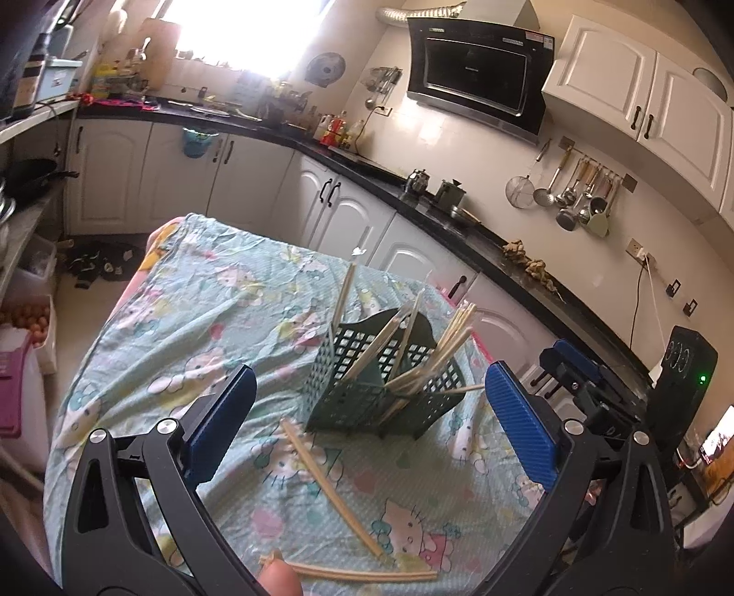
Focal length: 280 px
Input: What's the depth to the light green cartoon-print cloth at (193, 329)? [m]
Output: Approx. 0.334 m
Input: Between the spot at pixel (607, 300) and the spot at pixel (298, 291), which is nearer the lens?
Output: The spot at pixel (298, 291)
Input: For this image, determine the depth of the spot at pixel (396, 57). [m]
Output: Approx. 1.564 m
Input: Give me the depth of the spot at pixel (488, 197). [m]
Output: Approx. 1.286 m
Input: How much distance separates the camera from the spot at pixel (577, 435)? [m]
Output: Approx. 0.060 m
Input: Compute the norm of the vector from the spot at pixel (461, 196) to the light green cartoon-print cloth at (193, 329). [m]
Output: Approx. 1.329 m
